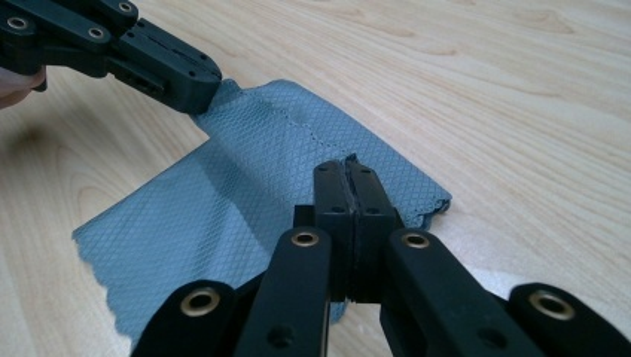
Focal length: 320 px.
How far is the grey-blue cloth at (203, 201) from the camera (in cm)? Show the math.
Physical span ≈ 15.3 cm
Edges: (79, 251), (372, 135)
Span in pixels = √((372 - 79)² + (251 - 135)²) = 315 px
Depth = focal length · physical span / span in pixels = 320 · 15.3 / 315 = 15.5 cm
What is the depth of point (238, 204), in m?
0.15
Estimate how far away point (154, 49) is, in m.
0.13
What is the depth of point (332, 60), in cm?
22.0
